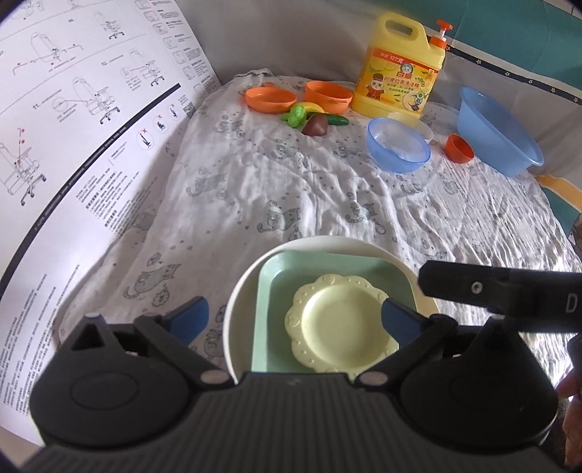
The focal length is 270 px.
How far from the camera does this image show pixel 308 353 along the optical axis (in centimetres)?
18.8

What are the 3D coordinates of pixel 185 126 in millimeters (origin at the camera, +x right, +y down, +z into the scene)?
(-187, -186, 418)

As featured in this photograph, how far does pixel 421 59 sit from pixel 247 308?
502 millimetres

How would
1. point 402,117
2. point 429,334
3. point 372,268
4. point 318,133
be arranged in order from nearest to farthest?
1. point 429,334
2. point 372,268
3. point 318,133
4. point 402,117

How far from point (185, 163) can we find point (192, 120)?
5.31 inches

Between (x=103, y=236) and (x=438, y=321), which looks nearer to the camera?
(x=438, y=321)

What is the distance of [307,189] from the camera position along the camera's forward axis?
0.33 metres

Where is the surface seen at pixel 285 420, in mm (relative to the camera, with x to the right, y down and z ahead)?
(-2, 39, 47)

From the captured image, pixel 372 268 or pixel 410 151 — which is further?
pixel 410 151

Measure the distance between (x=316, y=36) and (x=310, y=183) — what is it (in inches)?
17.11

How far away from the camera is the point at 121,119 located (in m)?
0.29

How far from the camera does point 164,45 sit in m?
0.39

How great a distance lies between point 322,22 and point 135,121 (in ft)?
1.53

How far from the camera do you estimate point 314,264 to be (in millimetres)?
244

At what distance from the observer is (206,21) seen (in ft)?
1.60

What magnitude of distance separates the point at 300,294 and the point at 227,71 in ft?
2.02

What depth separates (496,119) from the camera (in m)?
0.54

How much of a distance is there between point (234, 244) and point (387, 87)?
41.6 centimetres

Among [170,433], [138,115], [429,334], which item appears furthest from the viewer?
[138,115]

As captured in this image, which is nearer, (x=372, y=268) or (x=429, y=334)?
(x=429, y=334)

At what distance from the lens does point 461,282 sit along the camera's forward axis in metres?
0.11

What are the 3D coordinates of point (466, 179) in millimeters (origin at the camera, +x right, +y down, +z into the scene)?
(325, -100, 424)

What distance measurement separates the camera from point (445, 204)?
36.0cm
